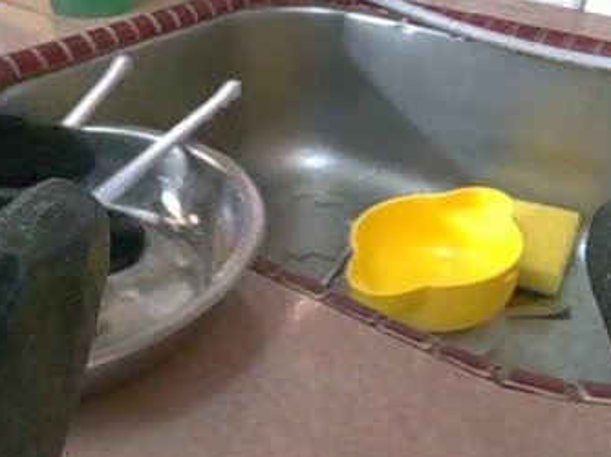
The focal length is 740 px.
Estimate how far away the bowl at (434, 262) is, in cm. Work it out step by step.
Actual size ~ 10.9 cm
Endpoints: (346, 274), (522, 251)
Size in the image = sqrt((522 - 346)**2 + (274 - 251)**2) = 177 px
Distance = focal length * actual size / size in the image = 740 * 10.9 / 177 = 45.6 cm
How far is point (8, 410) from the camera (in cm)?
6.8
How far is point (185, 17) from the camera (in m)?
0.55
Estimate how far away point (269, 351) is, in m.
0.23
